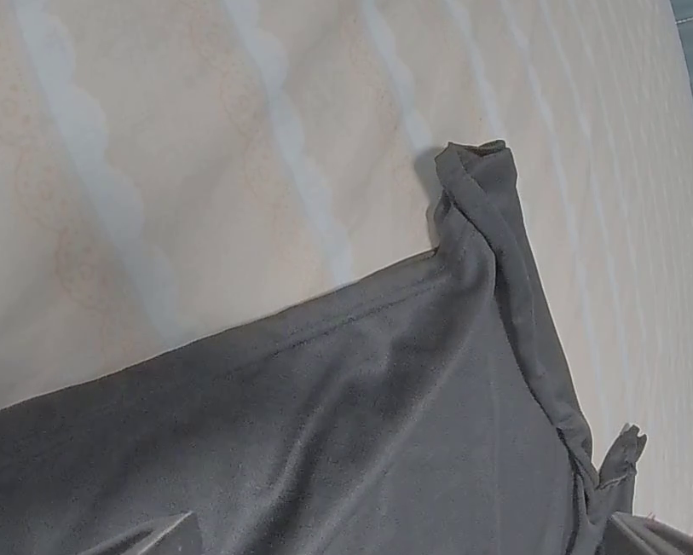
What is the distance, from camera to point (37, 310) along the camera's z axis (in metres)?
0.12

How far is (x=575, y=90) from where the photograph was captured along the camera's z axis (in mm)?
365

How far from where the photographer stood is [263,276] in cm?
17.3

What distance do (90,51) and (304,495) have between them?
0.18m

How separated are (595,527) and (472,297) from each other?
1.159 ft

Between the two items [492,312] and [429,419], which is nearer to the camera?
[429,419]

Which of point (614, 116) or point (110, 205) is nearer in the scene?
point (110, 205)

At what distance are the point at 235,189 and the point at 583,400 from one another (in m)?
0.35

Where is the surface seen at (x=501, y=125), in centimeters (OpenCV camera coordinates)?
(10.2, -10.3, 27.9)

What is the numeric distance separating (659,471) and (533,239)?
1.935ft

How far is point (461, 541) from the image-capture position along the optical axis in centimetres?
24.6

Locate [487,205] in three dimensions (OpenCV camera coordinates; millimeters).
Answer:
(72, -38, 221)

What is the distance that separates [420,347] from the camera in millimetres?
207

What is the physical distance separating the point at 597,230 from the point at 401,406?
0.31 metres

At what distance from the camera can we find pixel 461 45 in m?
0.26

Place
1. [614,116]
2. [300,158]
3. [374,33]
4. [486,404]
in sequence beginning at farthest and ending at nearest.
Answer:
1. [614,116]
2. [486,404]
3. [374,33]
4. [300,158]

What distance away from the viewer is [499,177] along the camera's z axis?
241 millimetres

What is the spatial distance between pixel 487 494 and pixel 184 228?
24.5 cm

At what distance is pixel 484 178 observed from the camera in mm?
233

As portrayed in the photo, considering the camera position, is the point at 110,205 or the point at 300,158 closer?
the point at 110,205

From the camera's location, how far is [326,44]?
7.58 inches

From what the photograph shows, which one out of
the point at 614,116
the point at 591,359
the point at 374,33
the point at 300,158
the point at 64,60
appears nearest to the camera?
the point at 64,60

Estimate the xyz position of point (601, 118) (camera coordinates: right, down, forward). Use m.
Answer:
(0.259, -0.169, 0.402)
